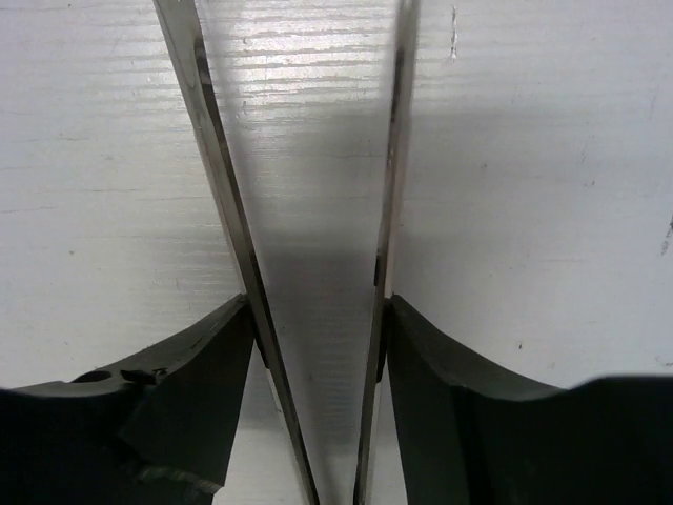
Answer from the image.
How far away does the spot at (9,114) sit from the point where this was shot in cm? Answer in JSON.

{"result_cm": 13.0}

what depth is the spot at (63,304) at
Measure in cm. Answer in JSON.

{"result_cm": 15.1}

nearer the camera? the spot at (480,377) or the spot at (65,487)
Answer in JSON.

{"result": "spot at (65,487)"}

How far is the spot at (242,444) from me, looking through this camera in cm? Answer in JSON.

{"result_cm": 17.3}

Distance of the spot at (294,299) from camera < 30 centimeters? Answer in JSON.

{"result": true}

